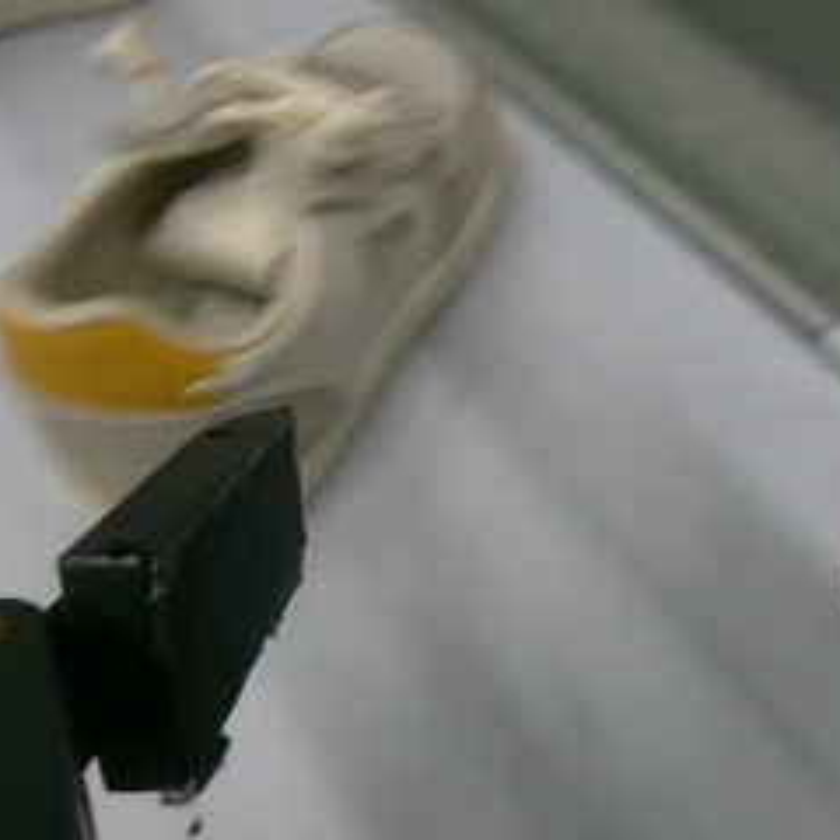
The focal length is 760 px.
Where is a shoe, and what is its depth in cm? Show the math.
Location: (236, 278)
Opposite edges: (127, 153), (382, 373)
Apparent size = √((382 − 127)² + (373 − 153)²) = 337 px
True size ≈ 7.1 cm
Distance = focal length × true size / apparent size = 760 × 7.1 / 337 = 16.0 cm
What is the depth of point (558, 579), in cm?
17.6
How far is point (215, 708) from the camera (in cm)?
7.3
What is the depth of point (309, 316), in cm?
14.8
